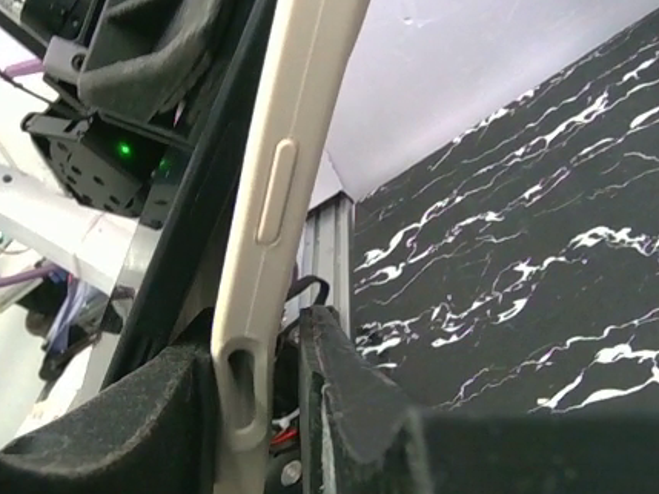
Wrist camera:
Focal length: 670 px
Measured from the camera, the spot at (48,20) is 9.9in away.
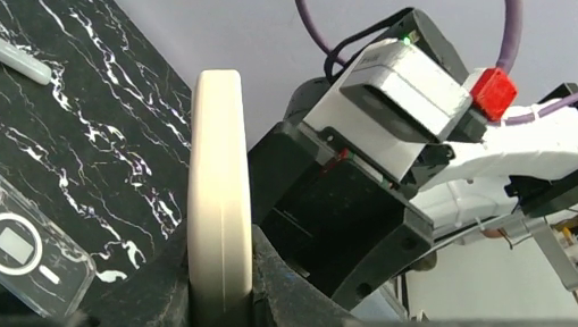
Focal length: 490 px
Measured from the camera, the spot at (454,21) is 28.4in away.
